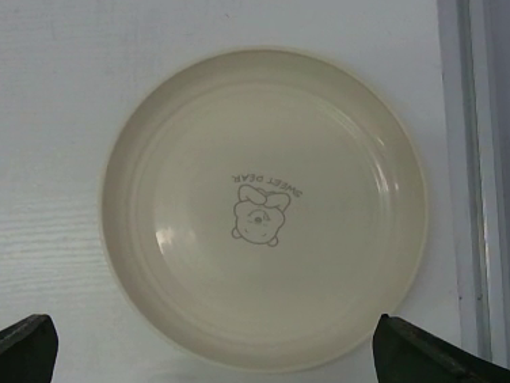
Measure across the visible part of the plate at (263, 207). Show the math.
True span: about 19.7 cm
Edge pixels: (151, 324), (376, 98)
Span in the image = sqrt((376 - 151)^2 + (324 - 98)^2) = 319 px
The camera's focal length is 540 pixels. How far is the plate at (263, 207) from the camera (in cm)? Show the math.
Depth = focal length * true span / span in the image = 540 * 19.7 / 319 = 33.3 cm
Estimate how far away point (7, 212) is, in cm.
34.1
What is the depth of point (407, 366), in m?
0.121
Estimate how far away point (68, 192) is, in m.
0.342
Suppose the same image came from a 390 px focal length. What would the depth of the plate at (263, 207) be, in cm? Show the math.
Depth = focal length * true span / span in the image = 390 * 19.7 / 319 = 24.1 cm
